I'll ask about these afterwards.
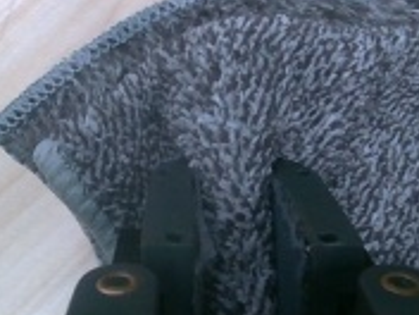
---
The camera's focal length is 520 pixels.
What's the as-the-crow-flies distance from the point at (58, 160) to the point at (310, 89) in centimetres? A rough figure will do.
6 cm.

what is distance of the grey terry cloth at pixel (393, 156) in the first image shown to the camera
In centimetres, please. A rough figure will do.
13 cm.

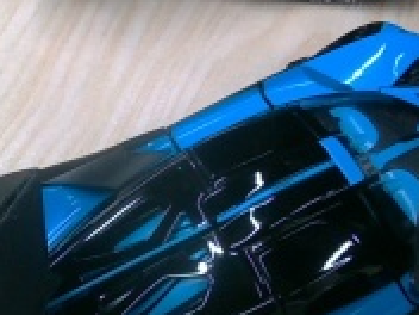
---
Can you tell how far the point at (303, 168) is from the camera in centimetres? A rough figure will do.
10 cm.

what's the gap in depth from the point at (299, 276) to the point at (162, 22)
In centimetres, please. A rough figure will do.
8 cm.

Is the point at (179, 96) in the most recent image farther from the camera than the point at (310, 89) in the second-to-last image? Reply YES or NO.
YES.

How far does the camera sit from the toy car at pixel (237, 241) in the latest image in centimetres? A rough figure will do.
9 cm.

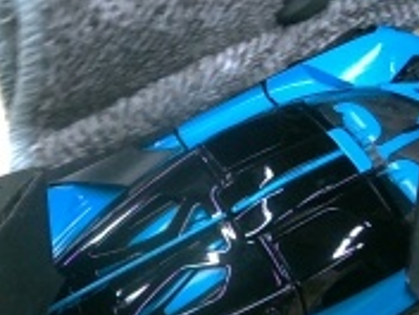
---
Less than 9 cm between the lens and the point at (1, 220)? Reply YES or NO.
YES.

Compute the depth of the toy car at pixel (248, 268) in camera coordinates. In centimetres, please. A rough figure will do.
9 cm.

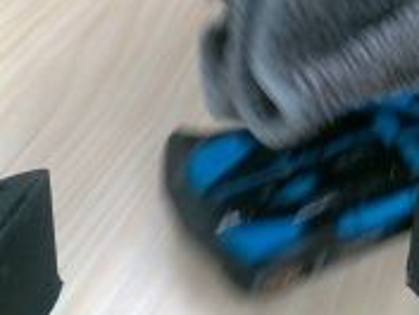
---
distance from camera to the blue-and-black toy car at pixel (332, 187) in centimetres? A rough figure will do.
20 cm.

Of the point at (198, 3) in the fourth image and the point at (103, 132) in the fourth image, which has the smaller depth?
The point at (103, 132) in the fourth image.

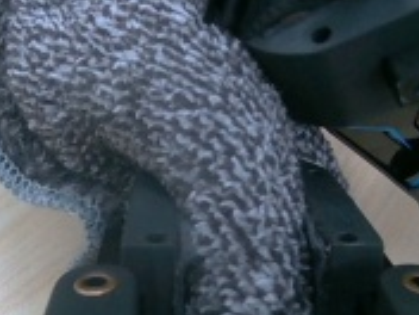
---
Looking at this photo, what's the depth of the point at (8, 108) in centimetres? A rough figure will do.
10 cm.

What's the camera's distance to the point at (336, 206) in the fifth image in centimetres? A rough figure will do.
8 cm.

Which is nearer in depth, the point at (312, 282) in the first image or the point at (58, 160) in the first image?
The point at (312, 282) in the first image.

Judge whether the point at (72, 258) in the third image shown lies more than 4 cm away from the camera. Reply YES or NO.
YES.

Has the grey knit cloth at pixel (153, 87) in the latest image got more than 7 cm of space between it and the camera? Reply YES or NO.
YES.

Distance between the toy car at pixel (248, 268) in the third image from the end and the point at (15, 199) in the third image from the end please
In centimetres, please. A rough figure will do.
4 cm.

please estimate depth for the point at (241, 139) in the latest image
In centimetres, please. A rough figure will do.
8 cm.

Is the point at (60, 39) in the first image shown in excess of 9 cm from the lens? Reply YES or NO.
YES.

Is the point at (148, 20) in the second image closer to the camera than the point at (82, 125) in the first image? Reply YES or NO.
NO.

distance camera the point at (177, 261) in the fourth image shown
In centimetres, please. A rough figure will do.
21 cm.

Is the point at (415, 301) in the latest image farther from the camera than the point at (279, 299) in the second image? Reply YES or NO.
NO.

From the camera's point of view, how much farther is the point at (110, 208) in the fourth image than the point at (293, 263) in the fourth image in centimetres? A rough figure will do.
3 cm.

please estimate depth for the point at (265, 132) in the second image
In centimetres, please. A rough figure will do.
11 cm.

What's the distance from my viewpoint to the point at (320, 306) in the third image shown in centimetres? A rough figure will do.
9 cm.

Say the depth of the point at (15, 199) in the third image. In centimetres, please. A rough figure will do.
8 cm.

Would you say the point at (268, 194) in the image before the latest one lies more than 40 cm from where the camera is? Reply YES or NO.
NO.

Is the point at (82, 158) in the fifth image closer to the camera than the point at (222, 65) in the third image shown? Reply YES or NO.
YES.

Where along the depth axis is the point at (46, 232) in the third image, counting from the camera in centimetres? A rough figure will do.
9 cm.

